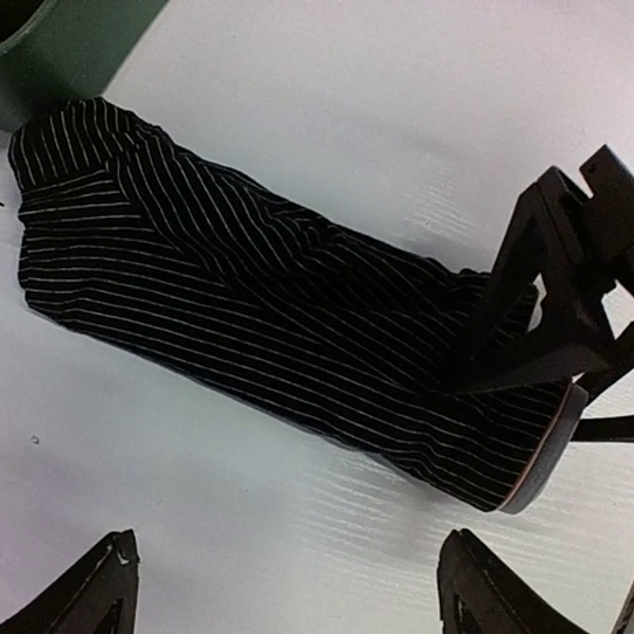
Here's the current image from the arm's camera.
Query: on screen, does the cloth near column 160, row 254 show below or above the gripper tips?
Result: above
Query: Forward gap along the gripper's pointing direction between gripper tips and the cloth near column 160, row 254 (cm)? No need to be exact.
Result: 12 centimetres
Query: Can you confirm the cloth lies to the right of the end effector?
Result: no
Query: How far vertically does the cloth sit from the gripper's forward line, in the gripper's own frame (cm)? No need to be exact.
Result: up by 3 centimetres
